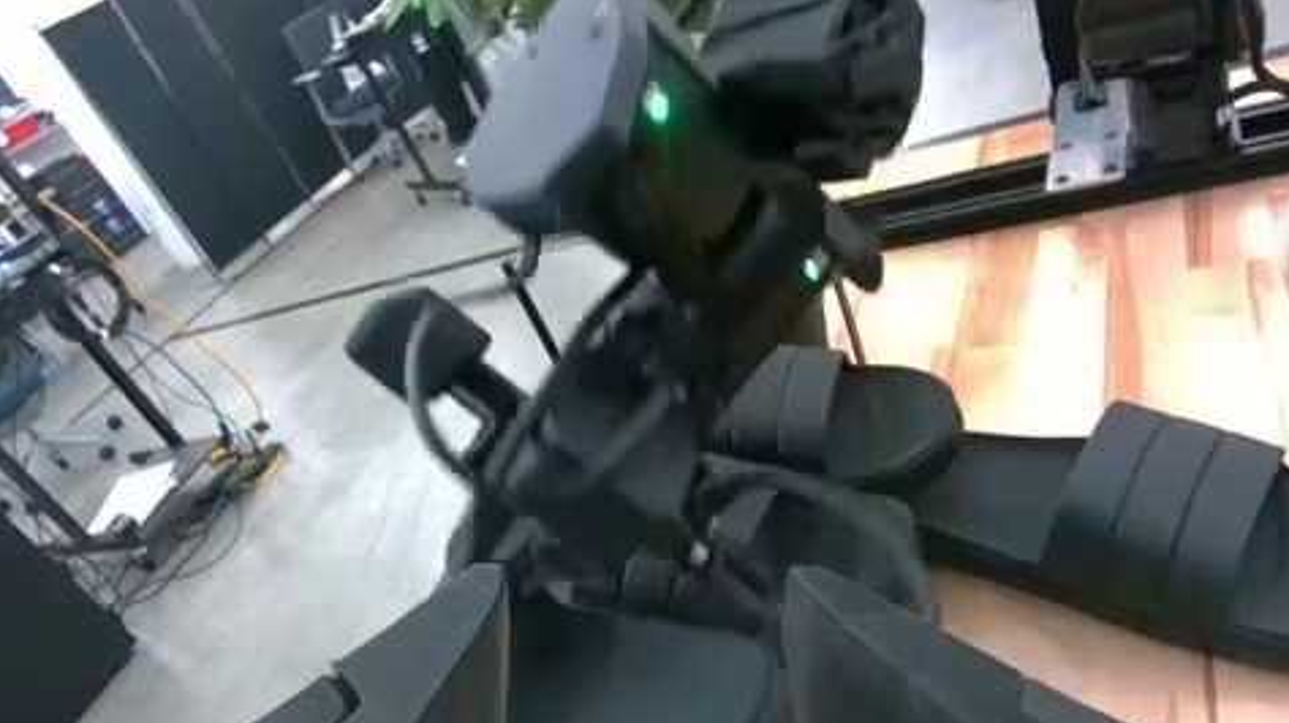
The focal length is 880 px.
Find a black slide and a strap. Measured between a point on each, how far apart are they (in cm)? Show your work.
Black slide: at (1148, 523), depth ≈ 36.5 cm
Strap: at (1100, 479), depth ≈ 38.0 cm
Offset in the image plane ≈ 2.1 cm
Depth offset = 38.0 - 36.5 = 1.5 cm
Total distance = sqrt(offset in the image plane^2 + depth offset^2) = sqrt(2.1^2 + 1.5^2) = 2.6 cm
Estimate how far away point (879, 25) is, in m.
0.306
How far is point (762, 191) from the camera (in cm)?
29.0
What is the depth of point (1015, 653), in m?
0.410
